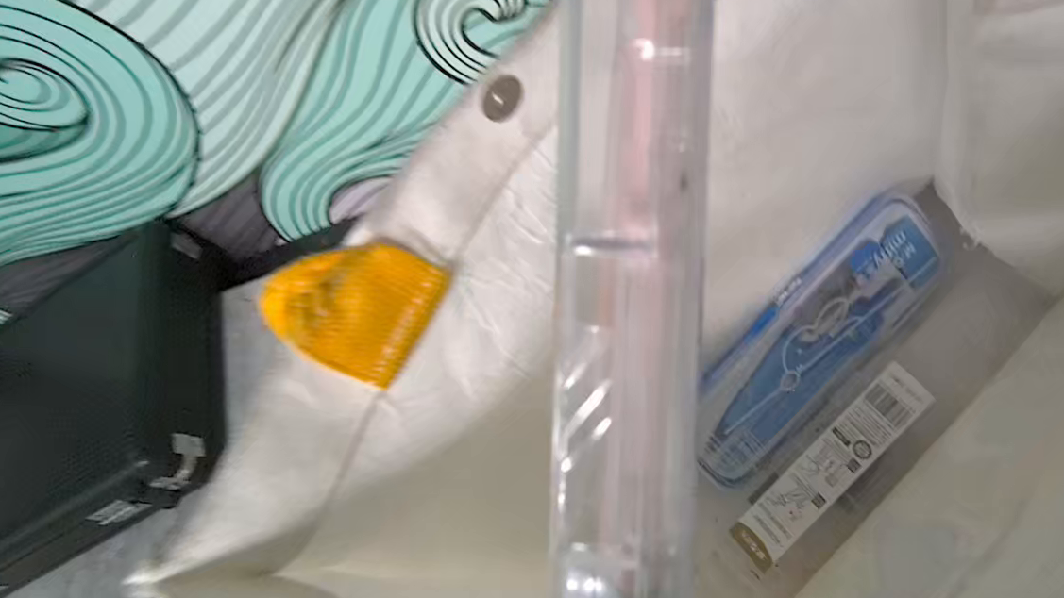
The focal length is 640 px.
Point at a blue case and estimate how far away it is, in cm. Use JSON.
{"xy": [833, 319], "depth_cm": 30.3}
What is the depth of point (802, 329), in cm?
30.4
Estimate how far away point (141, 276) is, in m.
0.492
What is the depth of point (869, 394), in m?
0.301
